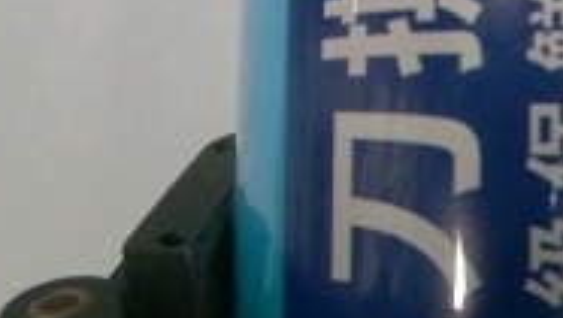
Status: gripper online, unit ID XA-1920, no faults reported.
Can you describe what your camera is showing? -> A shiny blue object with large white characters turned on their side fills the right of the view, with a dark part with holes beside it and a pale plain surface behind.
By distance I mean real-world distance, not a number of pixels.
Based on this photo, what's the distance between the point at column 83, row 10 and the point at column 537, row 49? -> Going straight from the point at column 83, row 10 to the point at column 537, row 49 covers 4.8 inches.
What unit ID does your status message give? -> XA-1920
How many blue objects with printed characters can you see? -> One
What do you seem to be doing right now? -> Possibly gripping or approaching an object
